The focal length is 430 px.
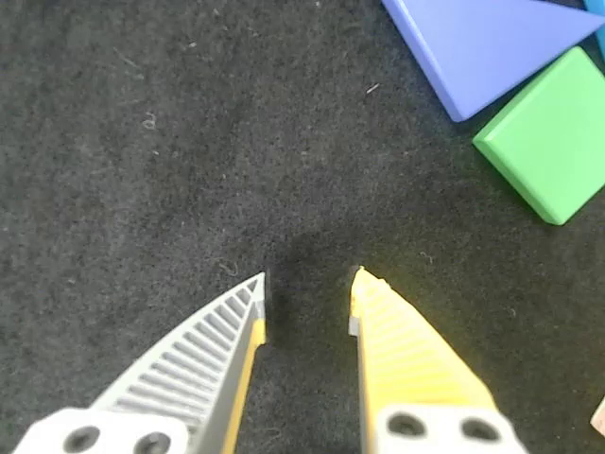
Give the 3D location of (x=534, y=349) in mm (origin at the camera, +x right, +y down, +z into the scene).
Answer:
(78, 41, 138)

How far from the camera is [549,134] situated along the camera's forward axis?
0.389ft

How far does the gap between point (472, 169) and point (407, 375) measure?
7.1 cm

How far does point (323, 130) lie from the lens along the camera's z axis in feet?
0.412

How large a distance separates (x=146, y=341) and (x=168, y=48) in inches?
3.42

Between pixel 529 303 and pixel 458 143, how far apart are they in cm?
5.6

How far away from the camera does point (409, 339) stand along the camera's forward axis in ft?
0.310

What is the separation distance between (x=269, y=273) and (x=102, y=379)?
62 millimetres

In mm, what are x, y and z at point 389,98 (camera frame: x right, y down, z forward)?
(28, -36, 125)

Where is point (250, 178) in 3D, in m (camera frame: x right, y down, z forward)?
(-0.012, -0.013, 0.127)

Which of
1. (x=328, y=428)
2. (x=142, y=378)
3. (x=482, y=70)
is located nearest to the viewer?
(x=142, y=378)

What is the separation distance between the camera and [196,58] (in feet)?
0.399

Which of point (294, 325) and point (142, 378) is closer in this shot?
point (142, 378)

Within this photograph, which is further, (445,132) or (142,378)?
(445,132)

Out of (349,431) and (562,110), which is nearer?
(562,110)

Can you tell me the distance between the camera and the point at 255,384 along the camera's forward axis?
136 millimetres

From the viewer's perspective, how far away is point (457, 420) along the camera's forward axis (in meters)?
0.069

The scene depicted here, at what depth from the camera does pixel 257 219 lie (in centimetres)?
12.8

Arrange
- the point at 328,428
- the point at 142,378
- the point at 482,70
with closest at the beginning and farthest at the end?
the point at 142,378
the point at 482,70
the point at 328,428

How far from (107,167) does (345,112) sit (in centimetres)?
7.1

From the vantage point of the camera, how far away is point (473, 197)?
0.130m

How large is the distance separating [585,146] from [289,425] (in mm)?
120

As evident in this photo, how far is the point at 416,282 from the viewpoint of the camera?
13.3 centimetres
